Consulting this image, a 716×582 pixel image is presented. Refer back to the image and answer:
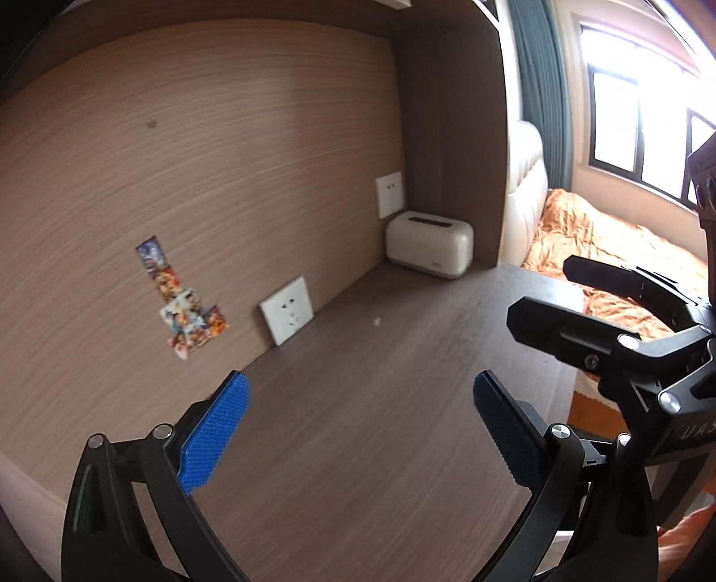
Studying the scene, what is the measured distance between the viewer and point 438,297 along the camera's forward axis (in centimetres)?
48.1

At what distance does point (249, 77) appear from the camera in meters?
0.238

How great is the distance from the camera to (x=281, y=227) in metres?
0.372

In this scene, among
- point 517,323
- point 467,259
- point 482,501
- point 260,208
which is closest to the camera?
point 517,323

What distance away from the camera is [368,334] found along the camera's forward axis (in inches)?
16.88

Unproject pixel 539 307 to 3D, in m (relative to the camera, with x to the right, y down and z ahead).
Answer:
(0.065, 0.003, 0.084)

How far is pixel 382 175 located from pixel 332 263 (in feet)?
0.673

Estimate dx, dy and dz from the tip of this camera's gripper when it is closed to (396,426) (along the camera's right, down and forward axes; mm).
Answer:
(45, 114, 166)

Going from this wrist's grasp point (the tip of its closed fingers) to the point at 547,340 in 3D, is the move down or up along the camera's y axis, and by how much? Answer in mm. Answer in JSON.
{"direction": "up", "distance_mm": 20}

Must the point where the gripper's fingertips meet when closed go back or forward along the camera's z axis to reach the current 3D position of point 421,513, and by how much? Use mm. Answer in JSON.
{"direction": "forward", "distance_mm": 78}

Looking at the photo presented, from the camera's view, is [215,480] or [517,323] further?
[215,480]

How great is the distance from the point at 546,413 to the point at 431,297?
0.284m

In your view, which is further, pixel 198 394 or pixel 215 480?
pixel 198 394

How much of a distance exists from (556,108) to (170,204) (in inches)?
98.16

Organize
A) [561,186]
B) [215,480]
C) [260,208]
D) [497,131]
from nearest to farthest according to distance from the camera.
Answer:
[215,480]
[260,208]
[497,131]
[561,186]

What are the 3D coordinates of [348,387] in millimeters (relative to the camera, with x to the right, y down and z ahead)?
(-13, 116, 352)

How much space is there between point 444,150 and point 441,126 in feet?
0.166

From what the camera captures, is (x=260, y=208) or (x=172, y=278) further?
(x=260, y=208)

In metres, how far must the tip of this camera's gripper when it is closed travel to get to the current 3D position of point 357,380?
0.241

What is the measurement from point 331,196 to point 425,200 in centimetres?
24.4

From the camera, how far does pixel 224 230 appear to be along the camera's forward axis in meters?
0.304

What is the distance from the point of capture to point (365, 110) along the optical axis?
0.408 meters

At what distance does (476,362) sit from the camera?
1.162ft

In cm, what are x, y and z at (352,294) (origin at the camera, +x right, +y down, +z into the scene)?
(-1.2, -1.0, 51.7)

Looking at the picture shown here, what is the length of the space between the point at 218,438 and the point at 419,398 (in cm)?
28.5

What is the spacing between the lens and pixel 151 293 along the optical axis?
250mm

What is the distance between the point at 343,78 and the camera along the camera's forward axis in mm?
343
